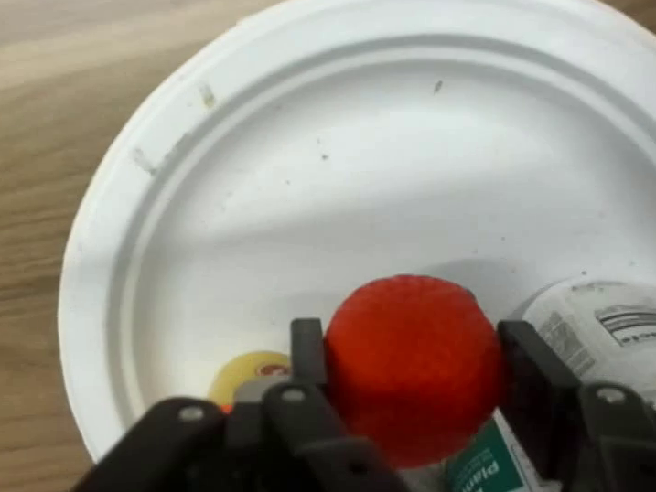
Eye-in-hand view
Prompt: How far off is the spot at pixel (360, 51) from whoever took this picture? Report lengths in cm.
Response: Close to 18.4 centimeters.

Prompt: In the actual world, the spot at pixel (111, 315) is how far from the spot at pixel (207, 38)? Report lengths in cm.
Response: About 8.8 centimeters apart.

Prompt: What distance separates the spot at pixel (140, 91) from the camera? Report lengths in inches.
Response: Its depth is about 7.9 inches.

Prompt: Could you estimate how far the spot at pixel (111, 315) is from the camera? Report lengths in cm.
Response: That's 20.3 centimeters.

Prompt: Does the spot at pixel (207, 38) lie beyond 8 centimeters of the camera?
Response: Yes

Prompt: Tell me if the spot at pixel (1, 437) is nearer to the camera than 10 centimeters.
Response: No

